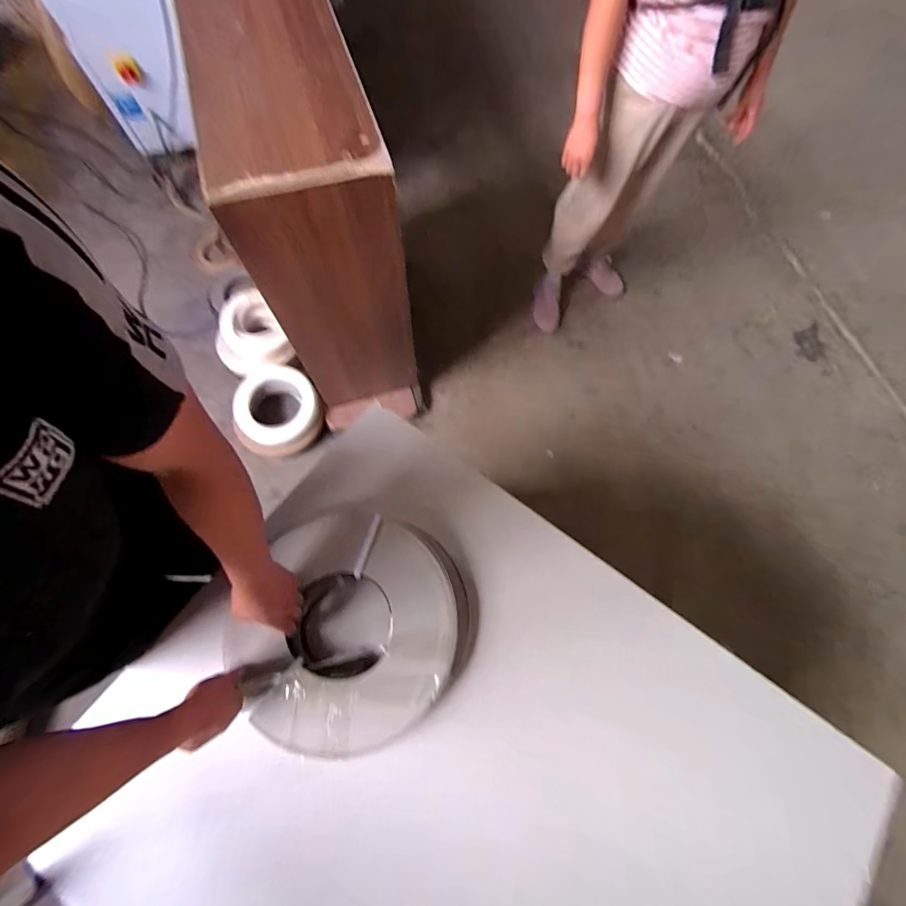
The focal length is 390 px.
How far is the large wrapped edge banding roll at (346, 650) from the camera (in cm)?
71.2
